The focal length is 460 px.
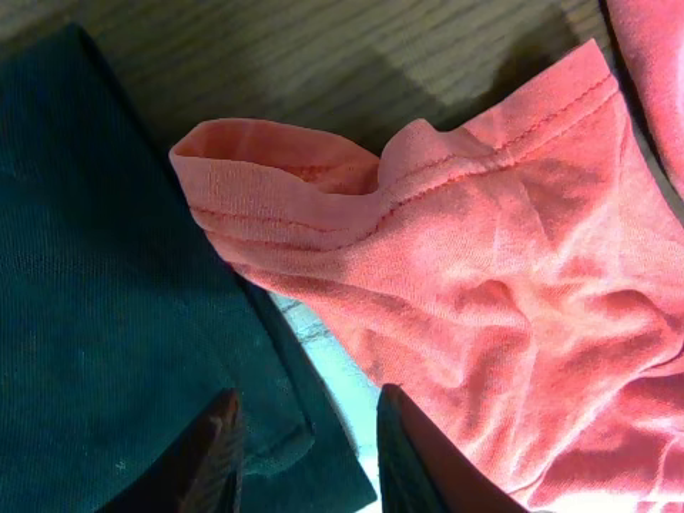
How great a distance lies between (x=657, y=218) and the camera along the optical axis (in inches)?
6.84

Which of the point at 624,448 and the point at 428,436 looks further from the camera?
the point at 624,448

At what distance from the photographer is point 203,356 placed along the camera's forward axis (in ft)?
0.443

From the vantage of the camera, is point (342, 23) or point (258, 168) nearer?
point (258, 168)

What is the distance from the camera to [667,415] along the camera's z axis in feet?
0.613

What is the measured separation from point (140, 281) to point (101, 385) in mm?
33

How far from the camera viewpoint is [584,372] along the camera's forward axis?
180 millimetres

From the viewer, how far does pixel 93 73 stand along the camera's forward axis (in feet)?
0.367

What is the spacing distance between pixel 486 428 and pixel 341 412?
50mm

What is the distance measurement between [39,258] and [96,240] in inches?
0.59

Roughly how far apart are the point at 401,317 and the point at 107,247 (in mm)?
84

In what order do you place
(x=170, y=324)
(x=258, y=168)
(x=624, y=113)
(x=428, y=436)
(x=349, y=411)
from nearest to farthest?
1. (x=428, y=436)
2. (x=258, y=168)
3. (x=170, y=324)
4. (x=624, y=113)
5. (x=349, y=411)

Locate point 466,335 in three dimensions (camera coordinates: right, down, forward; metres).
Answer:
(0.039, 0.025, 0.150)

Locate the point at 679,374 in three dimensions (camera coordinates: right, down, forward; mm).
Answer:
(130, 46, 189)

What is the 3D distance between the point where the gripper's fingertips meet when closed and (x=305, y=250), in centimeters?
4.1

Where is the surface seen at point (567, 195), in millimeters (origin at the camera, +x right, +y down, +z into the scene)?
(66, -18, 141)

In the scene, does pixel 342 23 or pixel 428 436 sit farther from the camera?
pixel 342 23

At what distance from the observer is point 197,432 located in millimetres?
72

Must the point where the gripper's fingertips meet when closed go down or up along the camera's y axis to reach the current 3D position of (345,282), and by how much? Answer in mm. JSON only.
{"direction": "up", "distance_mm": 28}

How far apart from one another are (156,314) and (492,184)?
10.0 centimetres

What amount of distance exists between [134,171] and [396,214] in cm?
6.9

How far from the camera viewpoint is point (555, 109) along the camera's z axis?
5.61 inches

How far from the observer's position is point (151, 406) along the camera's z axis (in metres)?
0.133

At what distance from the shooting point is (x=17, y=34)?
0.348 ft

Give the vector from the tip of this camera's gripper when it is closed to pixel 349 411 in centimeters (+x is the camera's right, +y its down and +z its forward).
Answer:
(1.0, 2.3, 7.8)

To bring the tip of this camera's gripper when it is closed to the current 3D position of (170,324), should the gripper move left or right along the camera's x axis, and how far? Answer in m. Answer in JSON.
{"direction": "left", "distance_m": 0.042}

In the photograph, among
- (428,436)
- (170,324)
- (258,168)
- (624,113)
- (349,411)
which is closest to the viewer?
(428,436)
